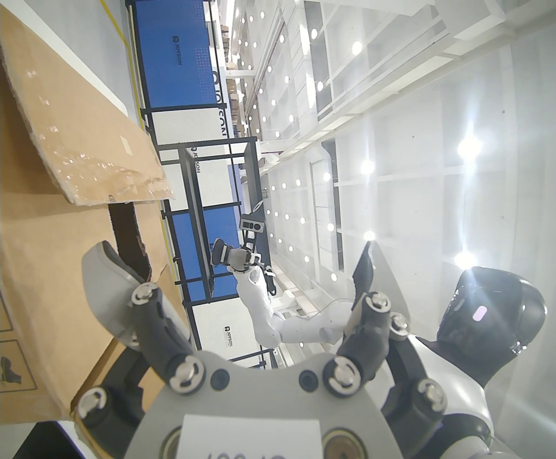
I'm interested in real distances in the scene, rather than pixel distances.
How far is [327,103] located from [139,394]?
5804mm

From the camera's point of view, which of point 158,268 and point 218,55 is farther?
point 218,55

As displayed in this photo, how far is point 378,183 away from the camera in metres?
4.749

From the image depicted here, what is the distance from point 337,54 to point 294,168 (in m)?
3.130

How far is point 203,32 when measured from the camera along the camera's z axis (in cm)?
267.8

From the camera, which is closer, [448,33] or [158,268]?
[158,268]

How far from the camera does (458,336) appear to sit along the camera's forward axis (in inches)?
17.41

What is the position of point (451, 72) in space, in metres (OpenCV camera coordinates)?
(3.461, -2.987, 3.514)

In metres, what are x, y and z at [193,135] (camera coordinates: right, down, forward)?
(-1.025, -1.378, 2.893)

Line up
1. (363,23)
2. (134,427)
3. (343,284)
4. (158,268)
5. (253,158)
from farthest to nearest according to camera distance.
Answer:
(343,284) → (363,23) → (253,158) → (158,268) → (134,427)

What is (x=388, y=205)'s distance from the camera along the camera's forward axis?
464.8 centimetres

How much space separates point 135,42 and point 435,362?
4.084 meters

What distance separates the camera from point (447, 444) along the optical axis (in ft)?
0.924

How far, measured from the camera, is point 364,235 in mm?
5221

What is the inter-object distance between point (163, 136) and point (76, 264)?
3272 mm

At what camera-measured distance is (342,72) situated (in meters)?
4.243

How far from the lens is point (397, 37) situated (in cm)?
351.2
